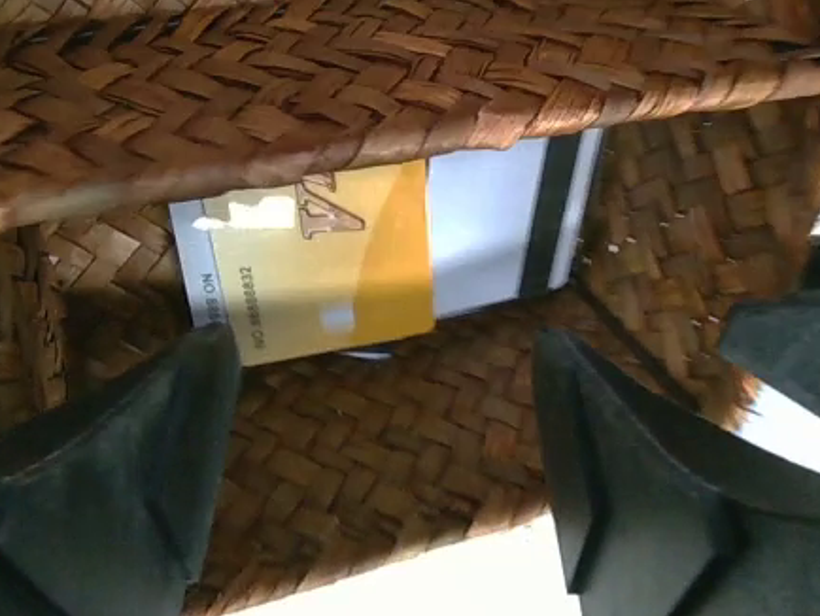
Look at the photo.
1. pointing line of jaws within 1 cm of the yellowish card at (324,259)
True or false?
false
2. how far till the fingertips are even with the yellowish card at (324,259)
around 39 mm
